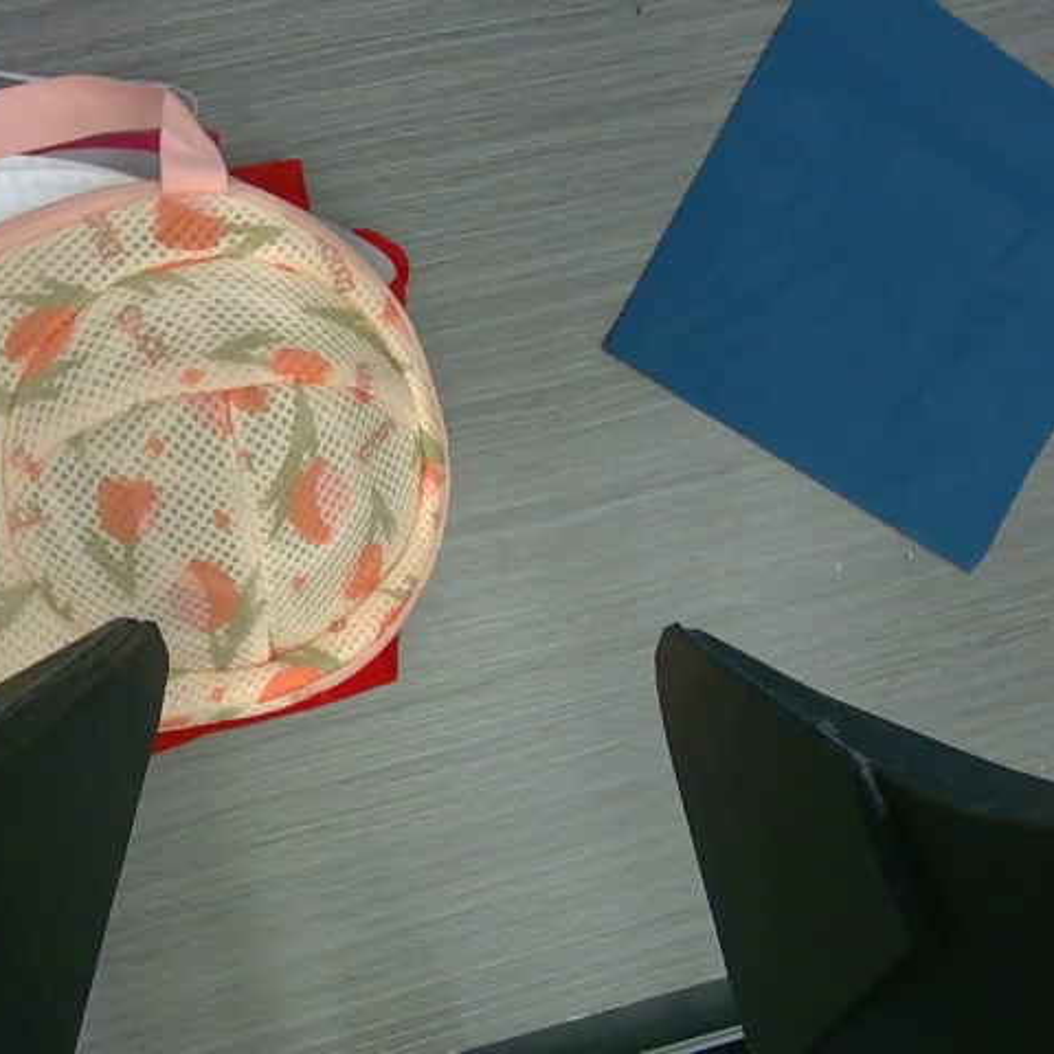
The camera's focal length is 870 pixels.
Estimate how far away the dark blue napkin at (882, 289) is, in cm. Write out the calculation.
Actual size ≈ 19.8 cm
Endpoints: (787, 459), (1010, 61)
Size in pixels = √((1010 − 787)² + (459 − 61)²) = 456 px
Depth = focal length × actual size ÷ size in pixels = 870 × 19.8 ÷ 456 = 37.8 cm
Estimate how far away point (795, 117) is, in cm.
36.1
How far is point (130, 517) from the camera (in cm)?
26.4
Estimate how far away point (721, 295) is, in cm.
36.3
